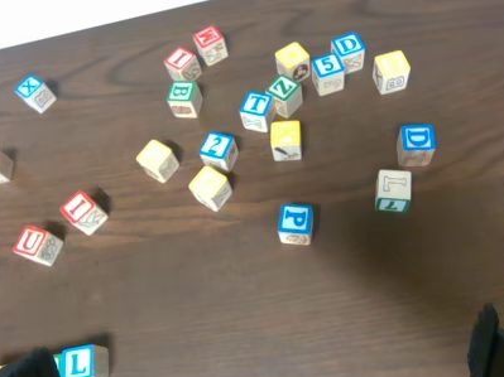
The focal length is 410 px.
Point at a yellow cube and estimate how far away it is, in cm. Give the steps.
Position in the image: (390, 71)
Edges: (387, 53), (396, 91)
Span in the image = sqrt((396 - 387)^2 + (91 - 53)^2) = 39 px
Physical span: about 4.2 cm
Depth = focal length * physical span / span in the image = 410 * 4.2 / 39 = 44.2 cm
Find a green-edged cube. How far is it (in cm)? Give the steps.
Position in the image: (186, 98)
Edges: (167, 99), (202, 99)
Span in the image = 202 - 167 = 35 px
Physical span: about 4.1 cm
Depth = focal length * physical span / span in the image = 410 * 4.1 / 35 = 48.0 cm
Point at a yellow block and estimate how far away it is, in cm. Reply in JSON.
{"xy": [283, 127], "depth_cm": 42.9}
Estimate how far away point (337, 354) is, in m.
0.363
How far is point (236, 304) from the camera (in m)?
0.394
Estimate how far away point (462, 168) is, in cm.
41.4
